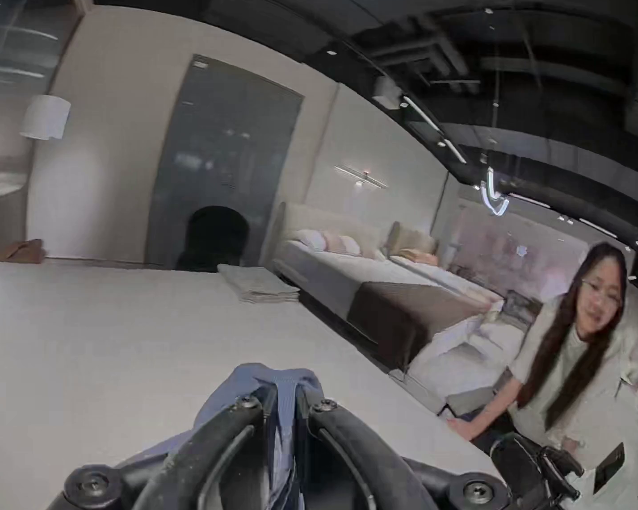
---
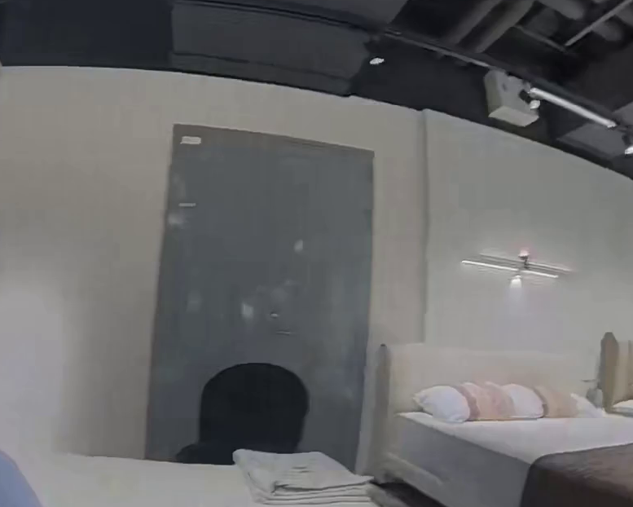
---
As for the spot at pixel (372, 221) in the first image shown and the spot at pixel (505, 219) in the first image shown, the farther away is the spot at pixel (505, 219) in the first image shown.
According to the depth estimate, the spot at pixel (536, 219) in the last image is 3.8 m from the camera.
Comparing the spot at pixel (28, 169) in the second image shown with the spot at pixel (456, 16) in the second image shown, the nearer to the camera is the spot at pixel (28, 169) in the second image shown.
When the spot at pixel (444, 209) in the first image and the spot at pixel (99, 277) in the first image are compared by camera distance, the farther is the spot at pixel (444, 209) in the first image.
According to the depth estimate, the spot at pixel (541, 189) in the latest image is 3.9 m from the camera.
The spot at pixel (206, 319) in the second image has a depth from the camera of 2.9 m.
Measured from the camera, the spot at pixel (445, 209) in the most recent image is 3.5 m away.
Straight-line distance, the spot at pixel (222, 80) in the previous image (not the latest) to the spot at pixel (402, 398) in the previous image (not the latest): 3.1 m.
